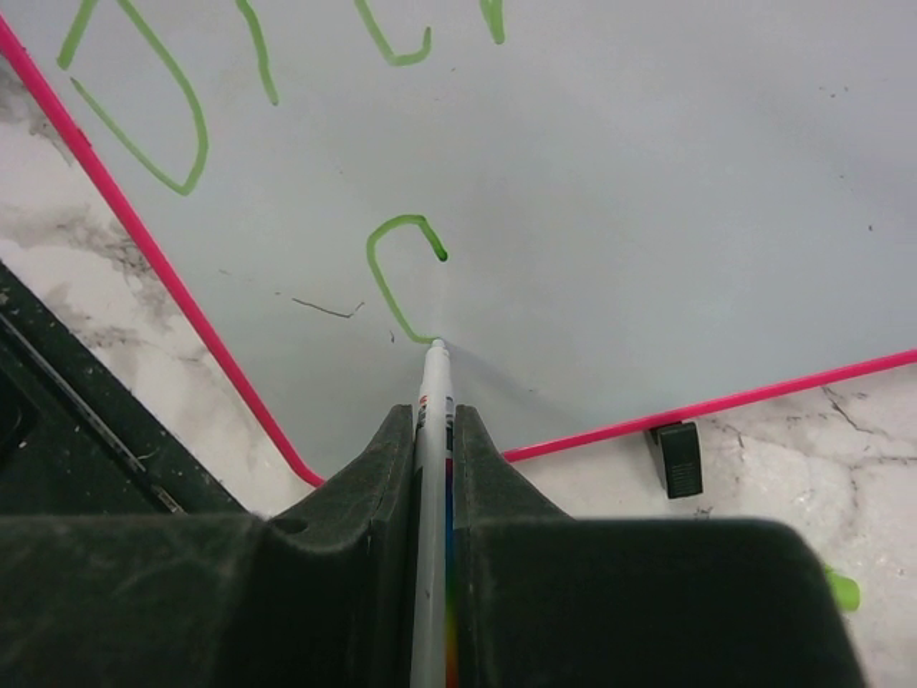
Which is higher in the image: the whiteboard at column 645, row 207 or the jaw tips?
the whiteboard at column 645, row 207
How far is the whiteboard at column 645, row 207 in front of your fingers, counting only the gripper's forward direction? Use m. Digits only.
0.056
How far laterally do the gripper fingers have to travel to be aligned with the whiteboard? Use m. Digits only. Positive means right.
0.060
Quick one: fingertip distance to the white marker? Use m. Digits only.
0.006
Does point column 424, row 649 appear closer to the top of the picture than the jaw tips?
no
